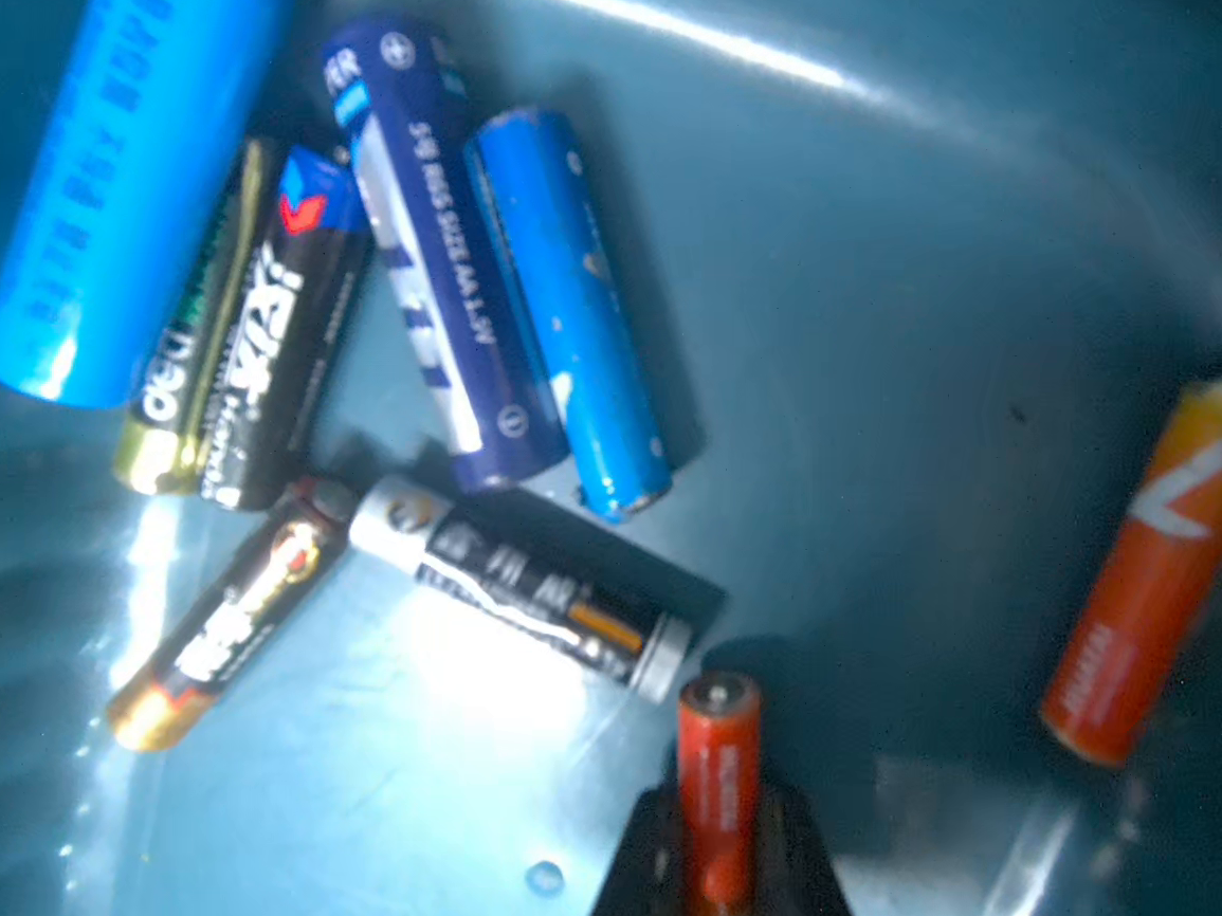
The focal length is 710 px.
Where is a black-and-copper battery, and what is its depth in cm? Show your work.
Position in the image: (297, 542)
Edges: (125, 746), (344, 488)
Span in pixels = sqrt((344 - 125)**2 + (746 - 488)**2) = 338 px
Physical span ~ 4.3 cm
Distance from the camera = focal length * physical span / span in pixels = 710 * 4.3 / 338 = 9.0 cm
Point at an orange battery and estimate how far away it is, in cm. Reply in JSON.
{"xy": [1214, 454], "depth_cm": 7.8}
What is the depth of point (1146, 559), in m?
0.082
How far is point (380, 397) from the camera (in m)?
0.090
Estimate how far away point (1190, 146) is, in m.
0.074
